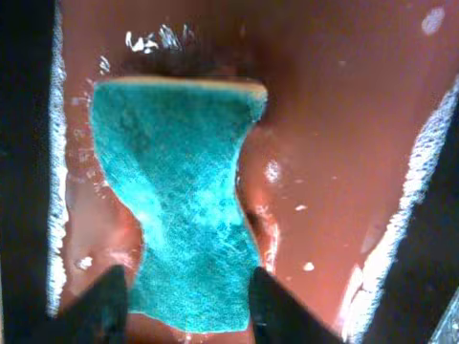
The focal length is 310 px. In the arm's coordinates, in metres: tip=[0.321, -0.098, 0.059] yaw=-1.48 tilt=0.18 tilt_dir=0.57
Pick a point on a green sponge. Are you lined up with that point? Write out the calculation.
Green sponge: at (176, 210)
Spot straight below the gripper: (192, 235)
Error right in the image ≈ -0.006 m
Error up in the image ≈ 0.011 m
Image right, in the arm's axes = (cos(yaw), sin(yaw)) = (cos(-1.48), sin(-1.48)) = (0.091, -0.996)
Image up, in the arm's axes = (-sin(yaw), cos(yaw)) = (0.996, 0.091)
Move = error right * image right + error up * image up = -0.006 * (0.091, -0.996) + 0.011 * (0.996, 0.091) = (0.010, 0.007) m
New position = tip + move = (0.321, -0.098) + (0.010, 0.007) = (0.331, -0.091) m
Length of the move = sqrt(0.010^2 + 0.007^2) = 0.012 m
Lined up (within 0.02 m)? 0.012 < 0.02, so yes
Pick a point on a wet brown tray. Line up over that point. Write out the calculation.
Wet brown tray: at (338, 143)
Spot straight below the gripper: (192, 235)
Error right in the image ≈ 0.062 m
Error up in the image ≈ 0.032 m
Image right, in the arm's axes = (cos(yaw), sin(yaw)) = (cos(-1.48), sin(-1.48)) = (0.091, -0.996)
Image up, in the arm's axes = (-sin(yaw), cos(yaw)) = (0.996, 0.091)
Move = error right * image right + error up * image up = 0.062 * (0.091, -0.996) + 0.032 * (0.996, 0.091) = (0.038, -0.059) m
New position = tip + move = (0.321, -0.098) + (0.038, -0.059) = (0.359, -0.157) m
Length of the move = sqrt(0.038^2 + (-0.059)^2) = 0.070 m
Already lined up (within 0.02 m)? 0.070 >= 0.02, so no
